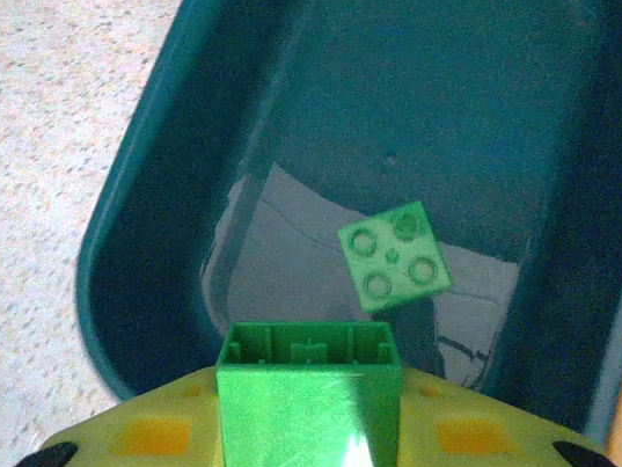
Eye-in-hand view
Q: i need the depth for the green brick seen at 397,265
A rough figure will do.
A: 15 centimeters
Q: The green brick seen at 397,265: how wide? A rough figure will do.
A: 3 centimeters
